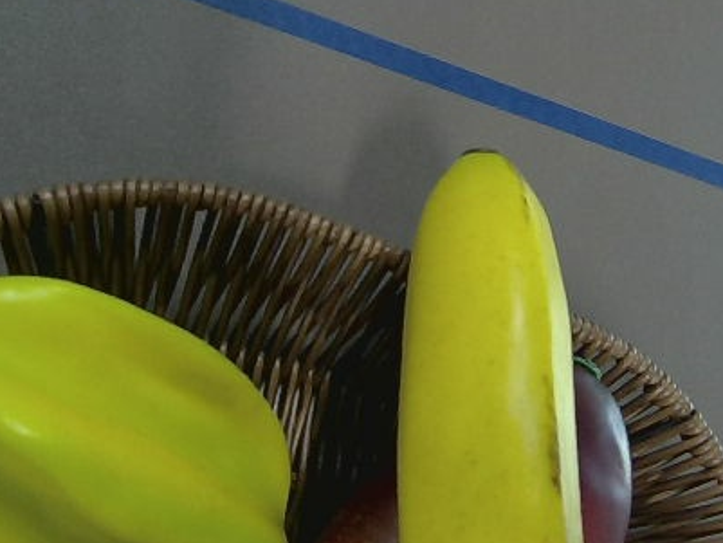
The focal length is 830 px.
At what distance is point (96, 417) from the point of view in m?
0.169

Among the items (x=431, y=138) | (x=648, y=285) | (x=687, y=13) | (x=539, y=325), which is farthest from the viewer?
(x=687, y=13)

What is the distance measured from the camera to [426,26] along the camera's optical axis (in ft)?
0.955

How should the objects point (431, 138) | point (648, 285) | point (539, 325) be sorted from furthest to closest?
point (648, 285) → point (431, 138) → point (539, 325)

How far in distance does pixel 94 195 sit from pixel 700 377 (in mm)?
246

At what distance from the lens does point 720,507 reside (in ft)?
0.898

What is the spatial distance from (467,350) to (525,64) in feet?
0.532

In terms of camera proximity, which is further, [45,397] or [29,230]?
[29,230]

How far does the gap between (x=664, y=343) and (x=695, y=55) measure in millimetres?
123

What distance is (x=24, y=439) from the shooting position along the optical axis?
0.156 m

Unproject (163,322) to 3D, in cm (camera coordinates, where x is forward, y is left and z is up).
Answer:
(18.9, 4.5, -1.1)

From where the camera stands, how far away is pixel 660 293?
0.327m

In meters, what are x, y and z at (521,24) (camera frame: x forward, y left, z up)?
(0.310, -0.060, 0.093)

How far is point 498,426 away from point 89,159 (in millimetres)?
138

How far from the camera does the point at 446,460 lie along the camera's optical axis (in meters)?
0.176

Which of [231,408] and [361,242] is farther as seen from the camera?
[361,242]

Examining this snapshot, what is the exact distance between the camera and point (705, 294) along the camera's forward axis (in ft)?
1.109

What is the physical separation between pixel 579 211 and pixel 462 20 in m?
0.083

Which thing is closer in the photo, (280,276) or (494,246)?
(494,246)

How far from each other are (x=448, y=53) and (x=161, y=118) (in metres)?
0.108

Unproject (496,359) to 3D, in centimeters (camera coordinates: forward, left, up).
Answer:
(18.0, -2.9, -1.9)

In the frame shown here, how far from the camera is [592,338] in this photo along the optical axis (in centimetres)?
25.8

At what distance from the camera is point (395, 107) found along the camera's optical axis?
28.2 centimetres
